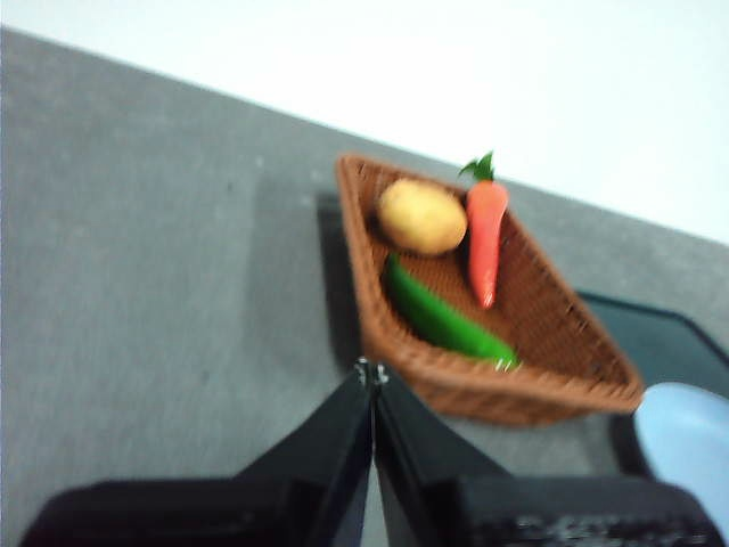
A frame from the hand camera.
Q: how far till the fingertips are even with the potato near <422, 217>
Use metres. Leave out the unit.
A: 0.320
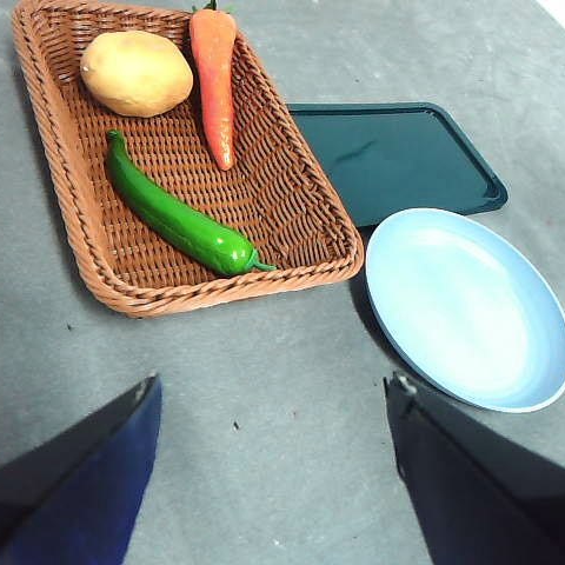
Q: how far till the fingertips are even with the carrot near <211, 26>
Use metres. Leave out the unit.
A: 0.374
